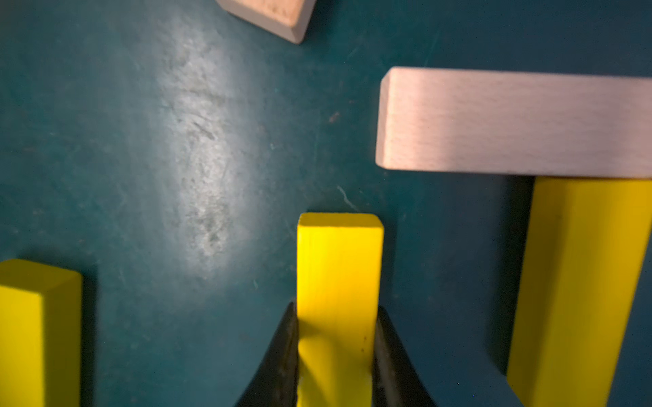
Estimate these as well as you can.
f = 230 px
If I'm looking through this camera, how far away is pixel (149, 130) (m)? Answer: Roughly 0.087 m.
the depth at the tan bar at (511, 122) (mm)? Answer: I'd estimate 71 mm.
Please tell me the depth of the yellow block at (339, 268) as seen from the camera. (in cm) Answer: 7.5 cm or so.
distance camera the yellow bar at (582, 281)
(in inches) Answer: The camera is 3.0 in from the yellow bar at (582, 281).
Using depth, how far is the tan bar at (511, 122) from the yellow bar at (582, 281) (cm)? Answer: Close to 5.6 cm.
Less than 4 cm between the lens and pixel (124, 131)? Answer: nope
